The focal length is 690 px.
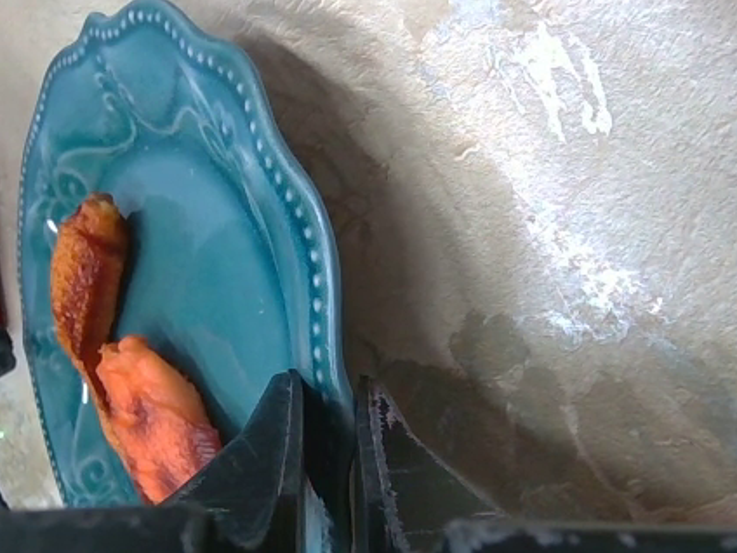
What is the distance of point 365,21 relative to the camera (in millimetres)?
162

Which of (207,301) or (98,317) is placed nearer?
(207,301)

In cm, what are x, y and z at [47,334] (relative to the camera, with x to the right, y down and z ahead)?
(-12.7, 2.3, 26.4)

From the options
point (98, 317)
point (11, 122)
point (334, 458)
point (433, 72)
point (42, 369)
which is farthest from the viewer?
point (11, 122)

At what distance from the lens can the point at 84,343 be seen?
219mm

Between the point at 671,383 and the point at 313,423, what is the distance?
6.4 centimetres

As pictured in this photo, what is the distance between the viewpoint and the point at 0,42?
1.028 feet

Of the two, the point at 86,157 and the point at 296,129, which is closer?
the point at 296,129

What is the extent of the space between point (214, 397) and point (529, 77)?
116mm

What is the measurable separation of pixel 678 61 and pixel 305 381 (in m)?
0.09

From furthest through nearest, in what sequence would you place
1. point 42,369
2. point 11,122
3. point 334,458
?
1. point 11,122
2. point 42,369
3. point 334,458

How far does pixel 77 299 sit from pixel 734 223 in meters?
0.18

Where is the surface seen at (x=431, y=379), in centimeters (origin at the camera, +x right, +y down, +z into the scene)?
(1.5, 2.4, 15.9)

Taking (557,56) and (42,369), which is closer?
(557,56)

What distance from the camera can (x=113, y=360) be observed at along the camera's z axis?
0.646 feet

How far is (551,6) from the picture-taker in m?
0.13

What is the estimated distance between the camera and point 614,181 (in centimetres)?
12.6

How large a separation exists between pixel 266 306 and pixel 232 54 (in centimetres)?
6.0

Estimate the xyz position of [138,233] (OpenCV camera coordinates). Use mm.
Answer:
(-73, -13, 215)

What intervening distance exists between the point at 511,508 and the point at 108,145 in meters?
0.17

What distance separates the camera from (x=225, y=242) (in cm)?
18.2

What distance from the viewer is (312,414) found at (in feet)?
0.38

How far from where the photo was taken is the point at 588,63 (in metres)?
0.13
